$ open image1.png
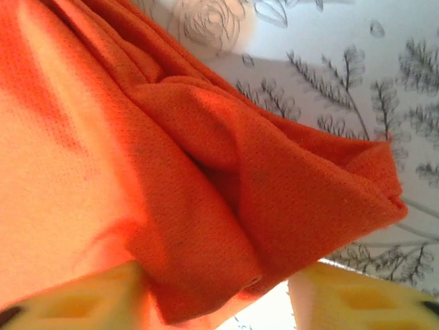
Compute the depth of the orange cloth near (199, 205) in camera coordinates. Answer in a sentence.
Looking through the camera, the orange cloth near (199, 205) is about 8.2 centimetres away.
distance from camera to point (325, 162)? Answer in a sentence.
The range from the camera to point (325, 162) is 7.7 centimetres.
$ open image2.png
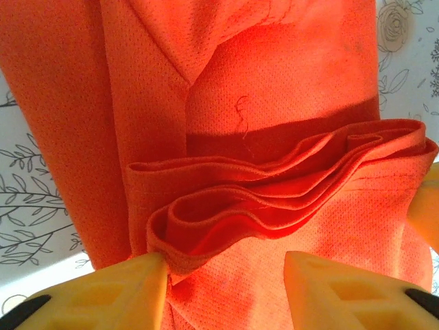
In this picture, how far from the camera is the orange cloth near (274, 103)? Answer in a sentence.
Seen from the camera, the orange cloth near (274, 103) lies at a depth of 11.2 centimetres.
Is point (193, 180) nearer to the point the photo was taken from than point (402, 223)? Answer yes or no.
yes
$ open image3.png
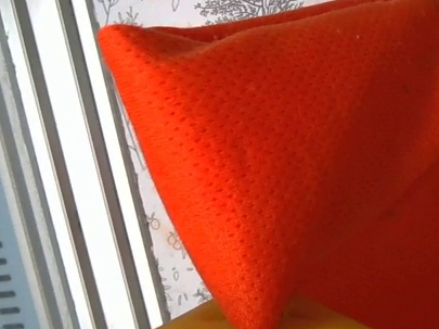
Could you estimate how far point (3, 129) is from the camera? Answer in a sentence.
From where the picture was taken, point (3, 129) is about 25.9 centimetres away.
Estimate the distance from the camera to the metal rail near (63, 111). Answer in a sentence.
The picture puts the metal rail near (63, 111) at a depth of 24.4 centimetres.
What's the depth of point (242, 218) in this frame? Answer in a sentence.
In camera coordinates, point (242, 218) has a depth of 6.3 centimetres.
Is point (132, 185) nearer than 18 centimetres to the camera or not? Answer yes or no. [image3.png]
no
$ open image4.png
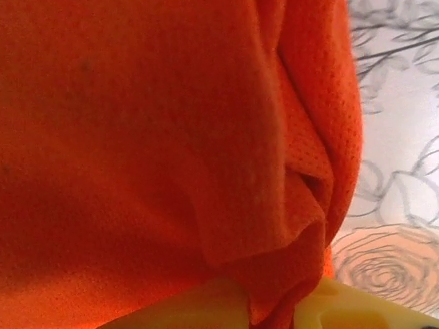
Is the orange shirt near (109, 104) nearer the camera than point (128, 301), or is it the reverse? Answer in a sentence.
Measured from the camera, the closer of the orange shirt near (109, 104) and point (128, 301) is the orange shirt near (109, 104).
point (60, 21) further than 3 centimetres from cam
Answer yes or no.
yes
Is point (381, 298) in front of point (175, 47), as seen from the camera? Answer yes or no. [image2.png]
yes
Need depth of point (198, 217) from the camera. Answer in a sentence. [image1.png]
From the lens, point (198, 217) is about 8.1 centimetres away.
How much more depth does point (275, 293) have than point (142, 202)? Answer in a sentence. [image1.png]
Behind point (142, 202), at a greater camera distance, sits point (275, 293), by 3.2 centimetres.
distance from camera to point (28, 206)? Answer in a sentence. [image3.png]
Relative to the camera, point (28, 206) sits at a depth of 26.1 centimetres.
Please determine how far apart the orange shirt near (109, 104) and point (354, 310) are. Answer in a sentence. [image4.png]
The distance of the orange shirt near (109, 104) from point (354, 310) is about 5.8 centimetres.
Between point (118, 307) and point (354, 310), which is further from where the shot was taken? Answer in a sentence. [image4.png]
Between point (118, 307) and point (354, 310), the one that lies farther from the camera is point (118, 307).
